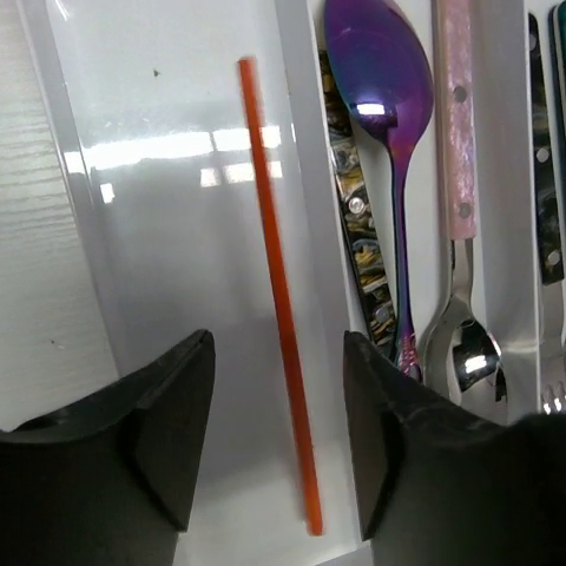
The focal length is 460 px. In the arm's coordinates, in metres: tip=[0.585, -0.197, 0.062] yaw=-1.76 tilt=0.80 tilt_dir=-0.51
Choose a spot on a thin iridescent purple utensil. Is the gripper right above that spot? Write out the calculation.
Thin iridescent purple utensil: pixel (377, 56)
Where the gripper would land: (252, 316)
Error right in the picture ≈ 0.042 m
Error up in the picture ≈ 0.097 m
Picture right, in the arm's axes = (cos(yaw), sin(yaw)) = (cos(-1.76), sin(-1.76)) = (-0.188, -0.982)
Picture up, in the arm's axes = (-sin(yaw), cos(yaw)) = (0.982, -0.188)
Move = error right × picture right + error up × picture up = 0.042 × (-0.188, -0.982) + 0.097 × (0.982, -0.188) = (0.087, -0.059) m
Goal = tip + move = (0.585, -0.197) + (0.087, -0.059) = (0.672, -0.256) m
Distance to move = √(0.087² + (-0.059)²) = 0.105 m
Lined up (within 0.02 m)? 0.105 ≥ 0.02, so no
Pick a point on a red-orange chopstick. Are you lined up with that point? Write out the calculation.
Red-orange chopstick: pixel (288, 342)
Where the gripper would land: (252, 316)
Error right in the picture ≈ 0.015 m
Error up in the picture ≈ -0.011 m
Picture right, in the arm's axes = (cos(yaw), sin(yaw)) = (cos(-1.76), sin(-1.76)) = (-0.188, -0.982)
Picture up, in the arm's axes = (-sin(yaw), cos(yaw)) = (0.982, -0.188)
Move = error right × picture right + error up × picture up = 0.015 × (-0.188, -0.982) + (-0.011) × (0.982, -0.188) = (-0.014, -0.013) m
Goal = tip + move = (0.585, -0.197) + (-0.014, -0.013) = (0.571, -0.210) m
Distance to move = √((-0.014)² + (-0.013)²) = 0.019 m
Lined up (within 0.02 m)? 0.019 < 0.02, so yes
